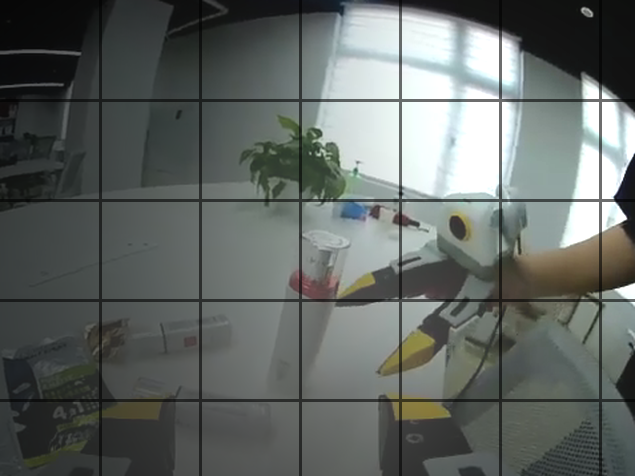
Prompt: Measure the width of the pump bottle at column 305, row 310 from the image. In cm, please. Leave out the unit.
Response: 4.2

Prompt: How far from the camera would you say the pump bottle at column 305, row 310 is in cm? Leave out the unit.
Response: 23.6

